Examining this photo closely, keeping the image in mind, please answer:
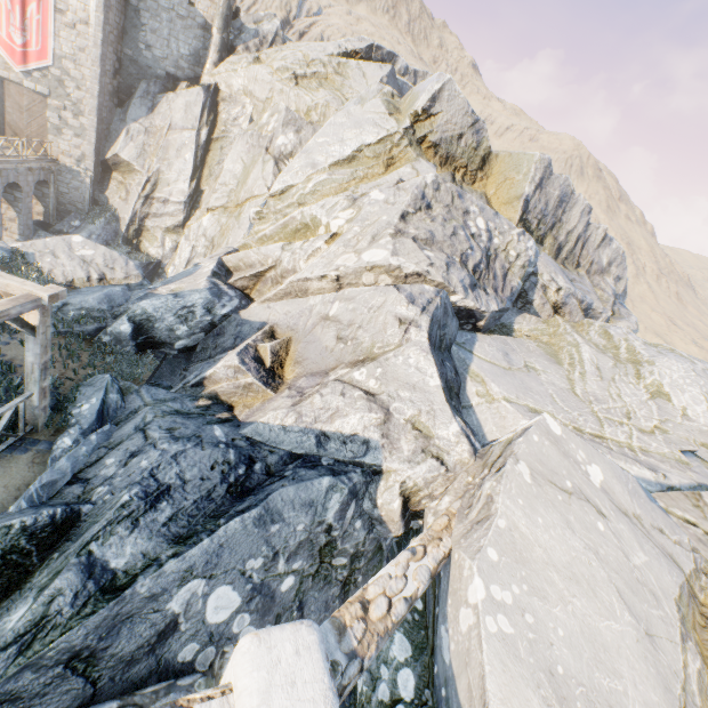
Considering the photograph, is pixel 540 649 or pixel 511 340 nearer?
pixel 540 649

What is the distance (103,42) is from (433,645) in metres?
35.7

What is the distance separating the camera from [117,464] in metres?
6.09

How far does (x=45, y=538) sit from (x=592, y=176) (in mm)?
76307

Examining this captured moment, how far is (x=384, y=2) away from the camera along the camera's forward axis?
75.2 meters

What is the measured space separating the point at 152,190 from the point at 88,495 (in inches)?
1079

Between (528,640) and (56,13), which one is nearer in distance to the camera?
(528,640)

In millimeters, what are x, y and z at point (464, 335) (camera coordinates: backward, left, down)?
(-11912, -3585, -623)

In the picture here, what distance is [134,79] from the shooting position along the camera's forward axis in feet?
89.1

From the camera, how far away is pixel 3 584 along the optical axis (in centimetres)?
450

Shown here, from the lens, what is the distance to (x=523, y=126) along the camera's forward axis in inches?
2696

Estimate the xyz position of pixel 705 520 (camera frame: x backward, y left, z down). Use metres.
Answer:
(-6.71, -6.39, 3.02)

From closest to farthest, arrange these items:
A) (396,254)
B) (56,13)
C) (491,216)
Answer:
(396,254) → (491,216) → (56,13)

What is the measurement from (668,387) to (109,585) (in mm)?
13110

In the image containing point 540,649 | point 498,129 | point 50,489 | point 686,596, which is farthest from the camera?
point 498,129

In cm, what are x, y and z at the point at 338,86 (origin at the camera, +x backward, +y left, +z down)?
(-2483, 107, -1839)

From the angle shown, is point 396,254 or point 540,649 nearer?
point 540,649

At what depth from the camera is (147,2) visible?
25280 mm

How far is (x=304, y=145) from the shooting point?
21158 mm

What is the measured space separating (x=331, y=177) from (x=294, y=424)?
1557cm

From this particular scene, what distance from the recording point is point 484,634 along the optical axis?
3.76m

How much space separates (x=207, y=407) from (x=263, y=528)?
3851 mm

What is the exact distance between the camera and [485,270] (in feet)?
44.4
